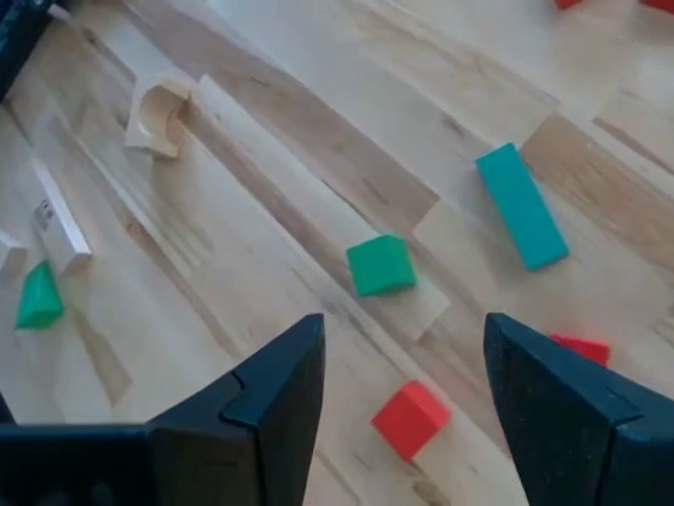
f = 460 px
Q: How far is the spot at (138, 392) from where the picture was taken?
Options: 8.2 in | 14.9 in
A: 14.9 in
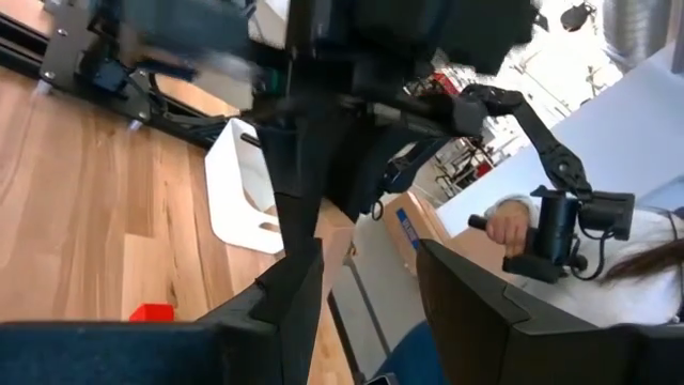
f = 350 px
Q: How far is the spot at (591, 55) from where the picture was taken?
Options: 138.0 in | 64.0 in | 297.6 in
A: 138.0 in
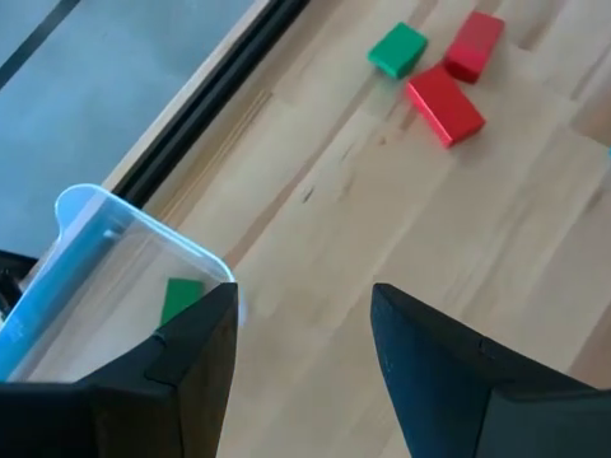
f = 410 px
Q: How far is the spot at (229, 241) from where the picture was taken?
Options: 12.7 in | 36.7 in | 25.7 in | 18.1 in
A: 12.7 in
